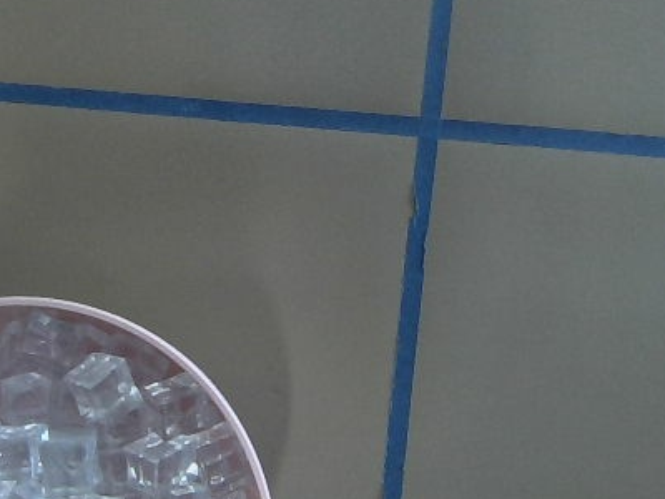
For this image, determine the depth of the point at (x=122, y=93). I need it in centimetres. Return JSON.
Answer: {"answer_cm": 38.9}
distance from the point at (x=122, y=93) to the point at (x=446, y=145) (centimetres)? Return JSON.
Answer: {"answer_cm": 16.7}
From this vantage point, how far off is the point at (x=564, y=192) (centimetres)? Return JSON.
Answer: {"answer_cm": 39.1}
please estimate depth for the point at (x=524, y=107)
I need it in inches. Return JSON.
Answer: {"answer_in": 15.4}
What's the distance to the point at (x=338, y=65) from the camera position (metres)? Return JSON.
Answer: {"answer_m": 0.390}
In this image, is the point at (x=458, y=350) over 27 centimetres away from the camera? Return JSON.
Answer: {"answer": true}
